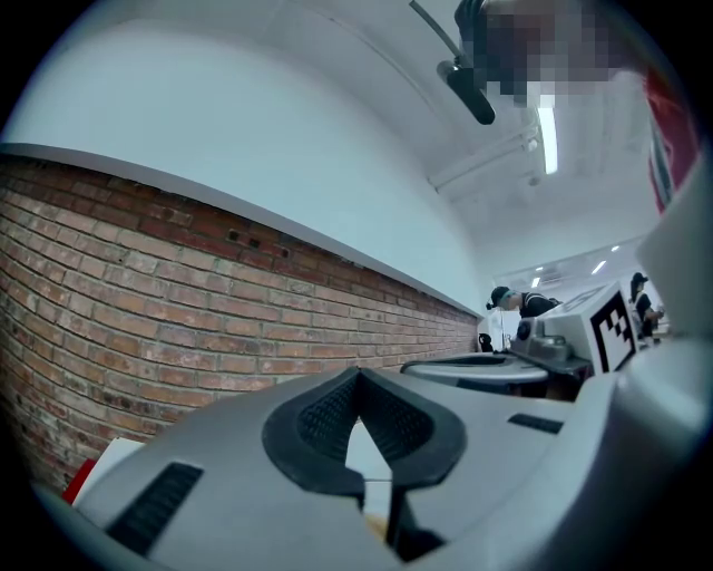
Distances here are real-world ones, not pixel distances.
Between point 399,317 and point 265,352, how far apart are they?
30.49 inches

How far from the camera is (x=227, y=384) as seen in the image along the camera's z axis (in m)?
0.400

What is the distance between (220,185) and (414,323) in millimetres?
1251

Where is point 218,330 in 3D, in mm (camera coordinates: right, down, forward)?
(-421, 137, 424)

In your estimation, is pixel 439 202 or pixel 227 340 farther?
pixel 439 202

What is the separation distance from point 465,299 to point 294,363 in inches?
72.45

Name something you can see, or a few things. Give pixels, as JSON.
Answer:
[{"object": "brick wall", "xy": [167, 300]}]

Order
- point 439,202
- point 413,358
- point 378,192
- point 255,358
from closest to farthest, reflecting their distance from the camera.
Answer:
1. point 255,358
2. point 378,192
3. point 413,358
4. point 439,202

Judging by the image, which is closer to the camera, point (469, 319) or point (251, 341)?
point (251, 341)

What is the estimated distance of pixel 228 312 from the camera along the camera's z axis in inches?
17.92

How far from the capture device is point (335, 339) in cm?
69.6

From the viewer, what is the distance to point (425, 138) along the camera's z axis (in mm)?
1562

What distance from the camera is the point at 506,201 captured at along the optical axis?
2256 millimetres

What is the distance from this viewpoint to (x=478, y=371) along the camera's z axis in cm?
9.2

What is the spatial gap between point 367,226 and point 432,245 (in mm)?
786

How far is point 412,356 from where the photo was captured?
3.463 feet

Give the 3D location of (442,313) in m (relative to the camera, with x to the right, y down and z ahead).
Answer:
(0.830, 0.273, 1.518)

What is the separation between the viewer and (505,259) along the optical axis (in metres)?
2.551
